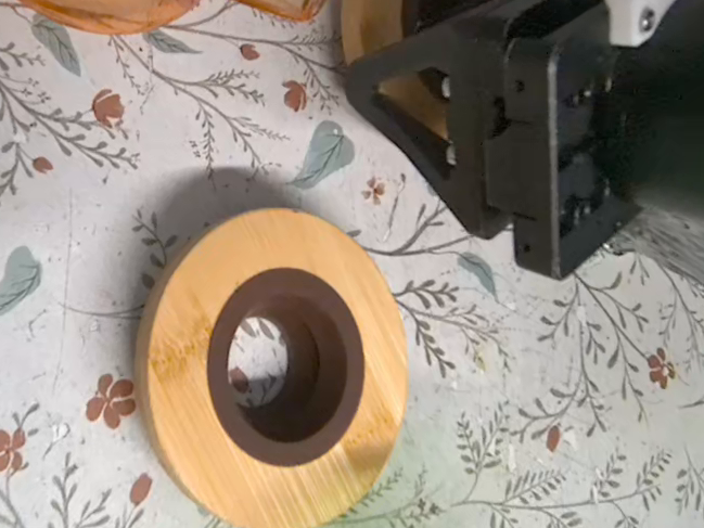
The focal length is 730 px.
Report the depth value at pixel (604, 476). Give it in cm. 37.3cm.
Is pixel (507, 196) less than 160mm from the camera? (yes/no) No.
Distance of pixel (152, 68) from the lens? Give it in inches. 9.9in.
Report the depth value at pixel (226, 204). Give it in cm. 26.5cm.
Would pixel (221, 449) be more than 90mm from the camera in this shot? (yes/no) Yes.
